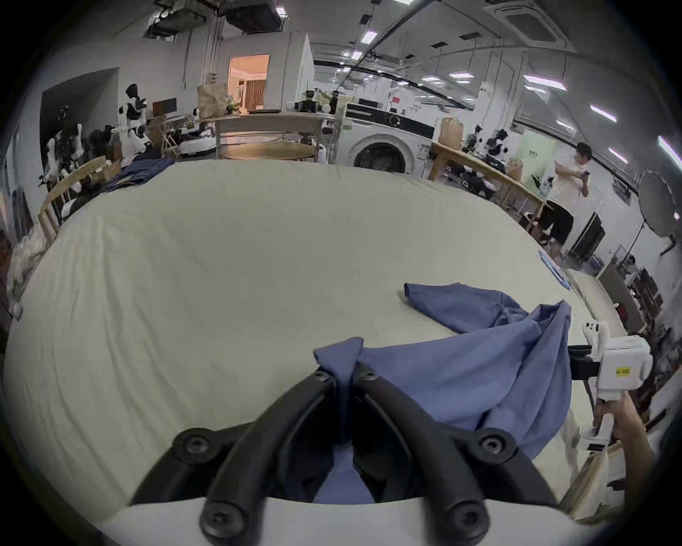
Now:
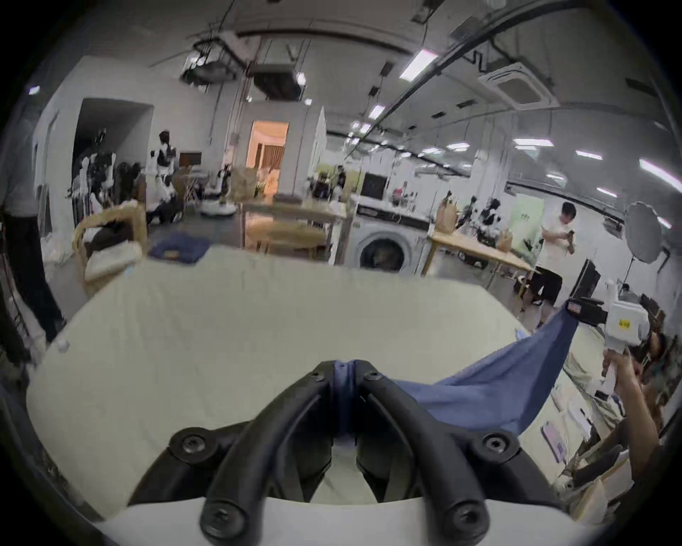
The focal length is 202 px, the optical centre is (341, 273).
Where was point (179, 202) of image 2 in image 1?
[156, 151]
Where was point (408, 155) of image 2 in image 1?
[406, 83]
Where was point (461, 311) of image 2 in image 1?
[479, 219]
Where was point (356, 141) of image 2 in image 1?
[347, 69]
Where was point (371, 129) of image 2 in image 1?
[363, 56]
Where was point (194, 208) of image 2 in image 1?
[174, 153]
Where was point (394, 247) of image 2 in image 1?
[393, 156]
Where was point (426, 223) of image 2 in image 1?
[430, 128]
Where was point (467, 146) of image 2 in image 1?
[471, 77]
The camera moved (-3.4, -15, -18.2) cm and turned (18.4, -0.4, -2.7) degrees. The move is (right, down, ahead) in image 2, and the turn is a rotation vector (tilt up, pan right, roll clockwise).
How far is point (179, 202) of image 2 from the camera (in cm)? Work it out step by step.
Match in image 1: (156, 151)
Lens distortion: too large to triangulate
Depth by eye ~ 254.6 cm
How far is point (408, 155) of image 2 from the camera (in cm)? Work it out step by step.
Match in image 1: (406, 83)
Lens distortion: too large to triangulate
Depth by eye ~ 673.8 cm
